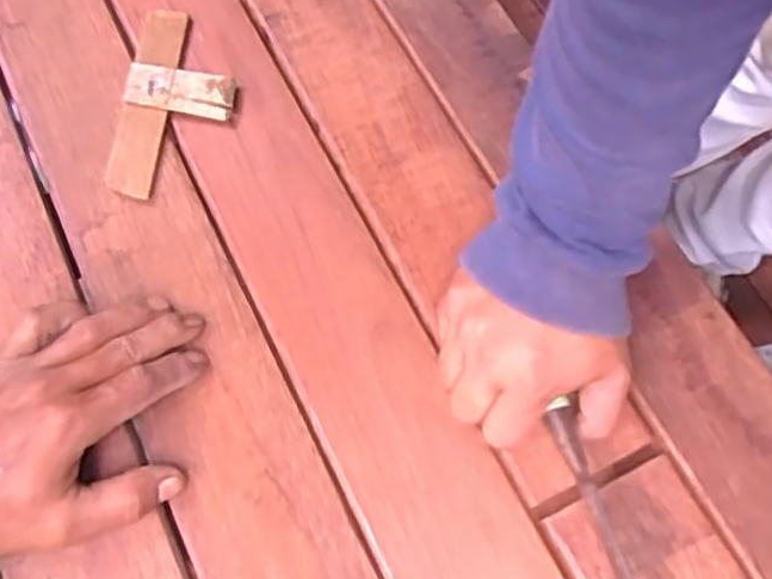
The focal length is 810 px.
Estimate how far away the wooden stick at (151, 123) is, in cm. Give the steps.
Edge pixels: (167, 10), (126, 198)
True size ≈ 13.2 cm
Apparent size = √((167 - 126)² + (198 - 10)²) = 192 px
Depth = focal length · true size / apparent size = 810 · 13.2 / 192 = 55.7 cm
